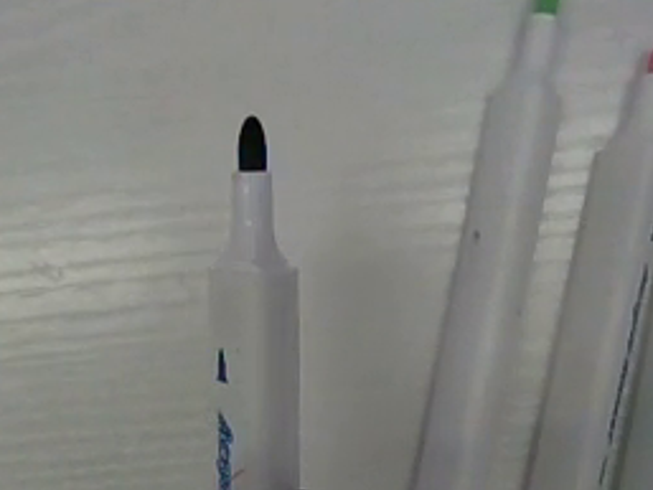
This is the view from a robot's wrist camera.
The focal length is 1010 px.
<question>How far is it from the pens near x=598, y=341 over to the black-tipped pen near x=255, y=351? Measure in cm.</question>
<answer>7.8 centimeters</answer>
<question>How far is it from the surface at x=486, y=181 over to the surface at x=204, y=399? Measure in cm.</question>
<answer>6.7 centimeters</answer>
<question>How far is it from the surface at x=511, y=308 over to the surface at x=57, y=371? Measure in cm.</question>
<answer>8.7 centimeters</answer>
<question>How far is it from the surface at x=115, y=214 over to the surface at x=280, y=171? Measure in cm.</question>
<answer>3.2 centimeters</answer>
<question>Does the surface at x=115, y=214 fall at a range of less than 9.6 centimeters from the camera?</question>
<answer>no</answer>
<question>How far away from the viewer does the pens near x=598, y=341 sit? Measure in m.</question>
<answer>0.185 meters</answer>
